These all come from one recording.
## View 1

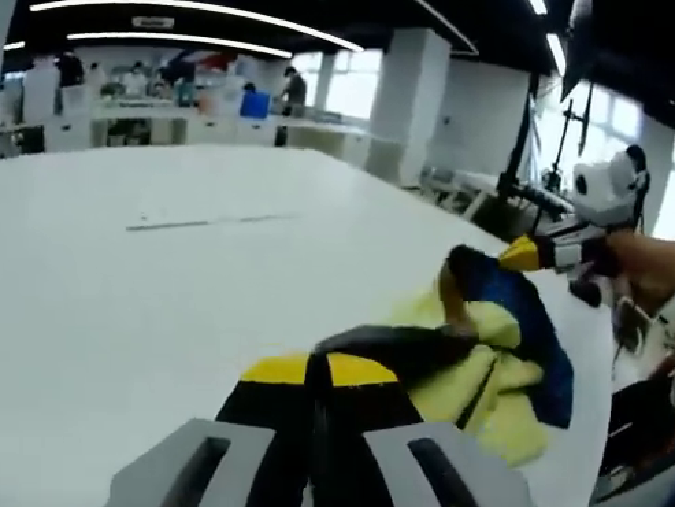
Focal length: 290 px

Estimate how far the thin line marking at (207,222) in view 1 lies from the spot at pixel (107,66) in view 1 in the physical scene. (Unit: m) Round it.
6.1
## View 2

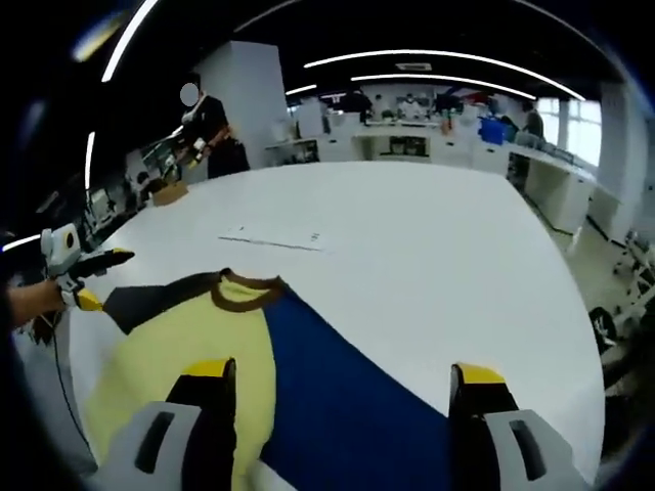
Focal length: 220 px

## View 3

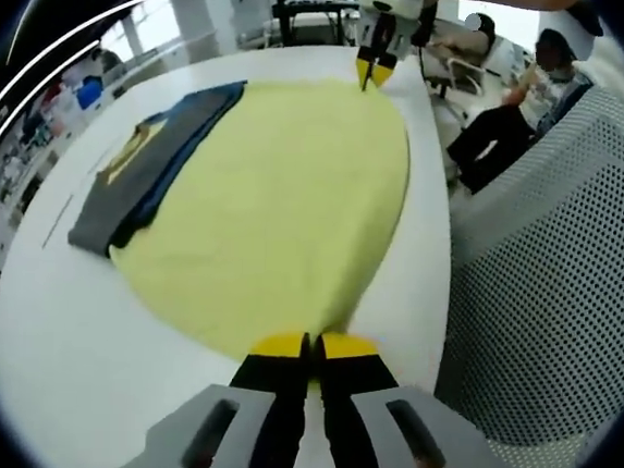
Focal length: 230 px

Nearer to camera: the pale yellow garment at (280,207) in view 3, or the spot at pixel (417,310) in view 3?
spot at pixel (417,310) in view 3
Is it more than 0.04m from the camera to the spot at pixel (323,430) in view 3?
yes
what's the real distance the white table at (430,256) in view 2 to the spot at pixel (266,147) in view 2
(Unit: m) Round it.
2.9
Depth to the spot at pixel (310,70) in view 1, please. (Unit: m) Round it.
5.3
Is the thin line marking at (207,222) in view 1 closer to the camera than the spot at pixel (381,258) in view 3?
no
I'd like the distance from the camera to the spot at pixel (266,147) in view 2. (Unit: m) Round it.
2.5
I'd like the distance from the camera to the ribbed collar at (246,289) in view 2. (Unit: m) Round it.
0.3
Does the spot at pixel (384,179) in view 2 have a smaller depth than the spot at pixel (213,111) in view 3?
no
